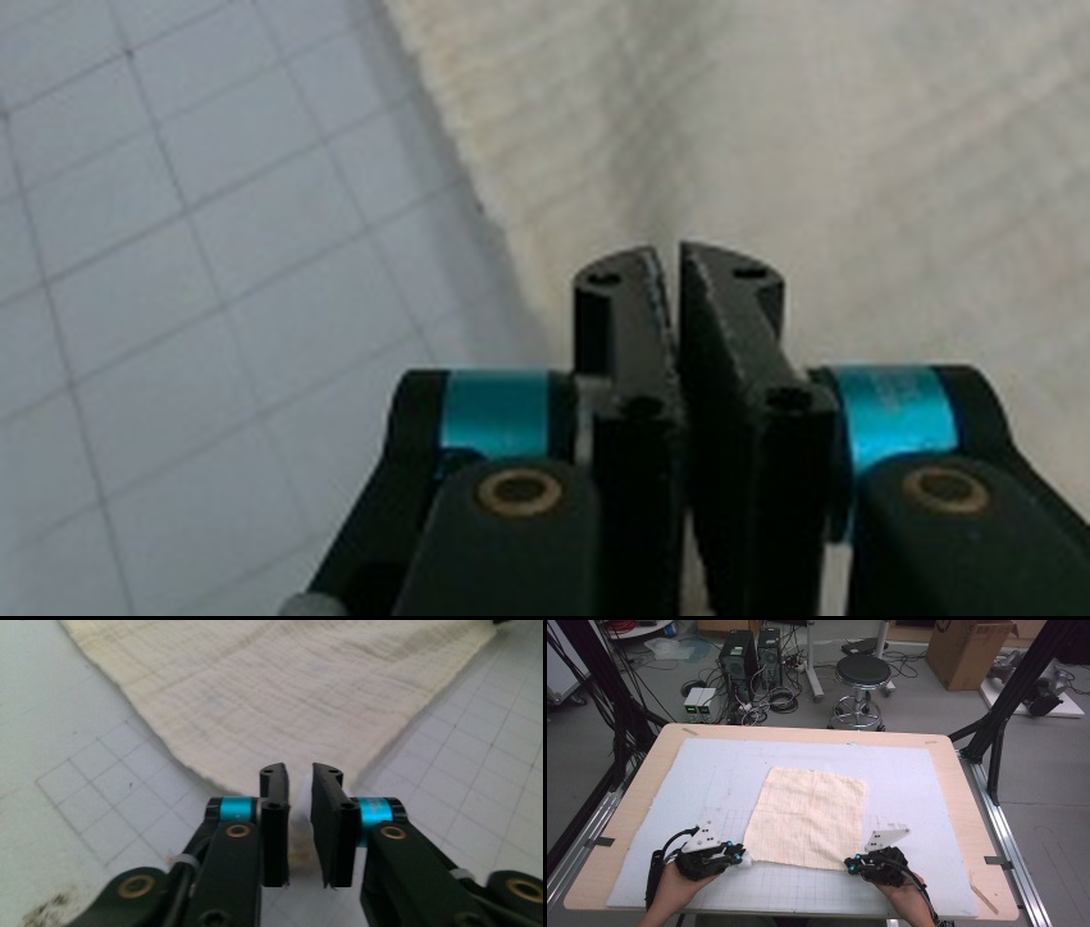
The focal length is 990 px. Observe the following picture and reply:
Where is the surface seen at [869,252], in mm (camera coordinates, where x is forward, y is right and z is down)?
(130, 43, -7)

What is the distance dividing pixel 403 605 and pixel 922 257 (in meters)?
0.09

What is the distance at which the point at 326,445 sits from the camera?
0.13 metres

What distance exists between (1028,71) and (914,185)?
26 millimetres

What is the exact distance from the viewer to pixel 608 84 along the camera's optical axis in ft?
0.49

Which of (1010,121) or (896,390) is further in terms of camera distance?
(1010,121)

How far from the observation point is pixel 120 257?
15.1 cm

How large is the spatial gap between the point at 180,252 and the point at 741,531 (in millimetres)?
104

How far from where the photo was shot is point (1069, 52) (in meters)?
0.14

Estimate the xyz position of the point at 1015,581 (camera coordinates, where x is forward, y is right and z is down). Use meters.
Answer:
(0.058, 0.028, 0.016)

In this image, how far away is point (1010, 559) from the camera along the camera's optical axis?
6.0 cm

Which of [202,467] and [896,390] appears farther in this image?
[202,467]

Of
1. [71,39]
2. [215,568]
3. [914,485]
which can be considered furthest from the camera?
[71,39]

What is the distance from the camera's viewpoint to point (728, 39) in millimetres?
151

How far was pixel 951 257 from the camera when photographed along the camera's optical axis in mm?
127

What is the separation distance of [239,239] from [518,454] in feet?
0.28

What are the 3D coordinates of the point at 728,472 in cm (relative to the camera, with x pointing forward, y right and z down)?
(8.1, 1.5, 1.3)

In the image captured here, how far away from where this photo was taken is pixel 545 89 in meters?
0.15

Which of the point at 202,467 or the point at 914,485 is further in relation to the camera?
the point at 202,467

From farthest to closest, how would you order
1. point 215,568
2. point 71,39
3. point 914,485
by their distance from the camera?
point 71,39 > point 215,568 > point 914,485

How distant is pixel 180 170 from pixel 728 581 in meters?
0.11

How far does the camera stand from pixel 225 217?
0.15 metres
